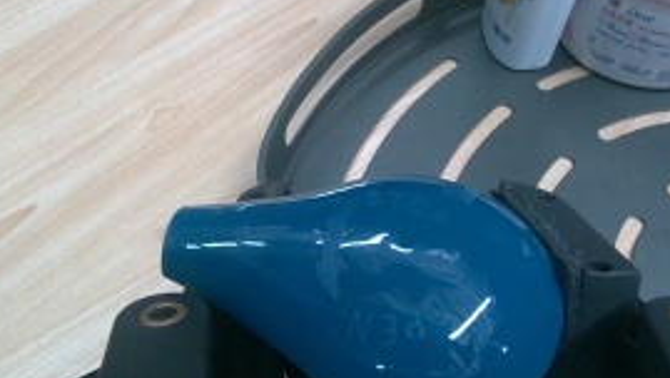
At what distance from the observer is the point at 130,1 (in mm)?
328

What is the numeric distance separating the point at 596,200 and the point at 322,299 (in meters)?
0.206

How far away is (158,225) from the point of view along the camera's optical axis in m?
0.243

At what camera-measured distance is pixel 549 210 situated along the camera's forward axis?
9.2 centimetres

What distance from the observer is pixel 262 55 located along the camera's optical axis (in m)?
0.299

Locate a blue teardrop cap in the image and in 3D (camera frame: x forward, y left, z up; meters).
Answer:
[317, 257], at (0.075, 0.002, -0.010)

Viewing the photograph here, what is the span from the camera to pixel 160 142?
26.9cm

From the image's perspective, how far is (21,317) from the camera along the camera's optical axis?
221 mm

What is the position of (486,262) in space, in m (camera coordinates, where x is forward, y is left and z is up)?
(0.074, -0.021, -0.010)

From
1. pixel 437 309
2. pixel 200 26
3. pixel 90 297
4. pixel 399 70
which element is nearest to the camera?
pixel 437 309

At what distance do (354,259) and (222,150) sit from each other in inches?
7.92

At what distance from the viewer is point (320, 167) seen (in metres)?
0.253

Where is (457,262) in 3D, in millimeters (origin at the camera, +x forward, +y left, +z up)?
(73, -17, -10)

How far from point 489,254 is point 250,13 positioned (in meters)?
0.277

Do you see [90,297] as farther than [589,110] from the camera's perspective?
No

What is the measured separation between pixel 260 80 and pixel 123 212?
3.86 inches

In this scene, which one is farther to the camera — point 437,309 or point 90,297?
point 90,297

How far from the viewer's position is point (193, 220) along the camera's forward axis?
81 mm
